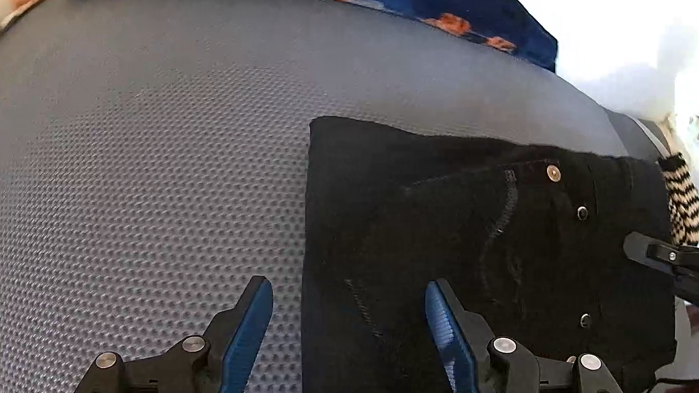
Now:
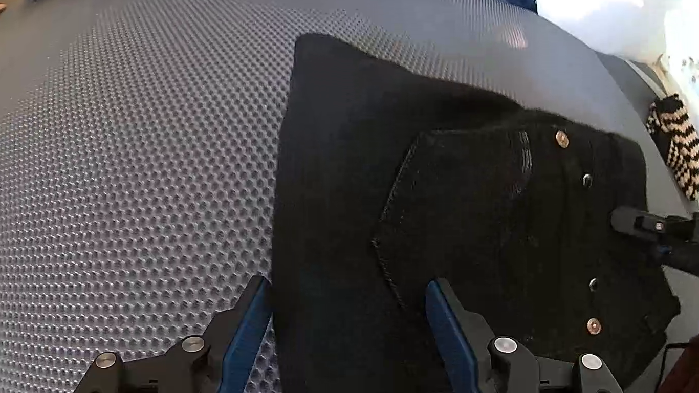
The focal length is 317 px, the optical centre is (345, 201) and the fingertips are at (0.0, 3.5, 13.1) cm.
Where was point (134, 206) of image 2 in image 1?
[148, 216]
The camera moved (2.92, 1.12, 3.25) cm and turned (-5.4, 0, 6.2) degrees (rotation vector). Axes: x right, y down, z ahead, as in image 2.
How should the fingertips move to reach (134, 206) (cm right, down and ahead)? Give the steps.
In image 1: (148, 216)
Lens distortion: too large to triangulate
Depth by eye ≈ 15.4 cm
Right of the camera ≈ -12.3 cm
Down from the camera ≈ 0.3 cm
From the fingertips = (right, down, depth) - fingertips = (-12.3, 0.3, 15.4) - (0.0, 3.5, 13.1) = (-12.3, -3.2, 2.3) cm
Between the fingers? no
